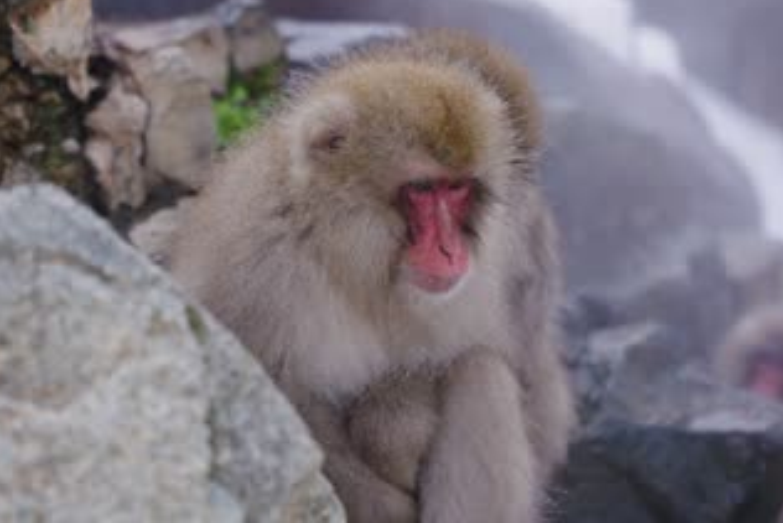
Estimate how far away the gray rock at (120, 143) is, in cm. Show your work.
Opposite edges: (115, 73), (115, 212)
True size ≈ 37.0 cm
Apparent size = 212 - 73 = 139 px
Focal length ≈ 1310 px
Depth = focal length · true size / apparent size = 1310 · 37.0 / 139 = 348.7 cm
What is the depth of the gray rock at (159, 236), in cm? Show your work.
Opposite edges: (186, 197), (162, 266)
True size ≈ 19.4 cm
Apparent size = √((186 - 162)² + (266 - 197)²) = 73 px
Depth = focal length · true size / apparent size = 1310 · 19.4 / 73 = 348.1 cm
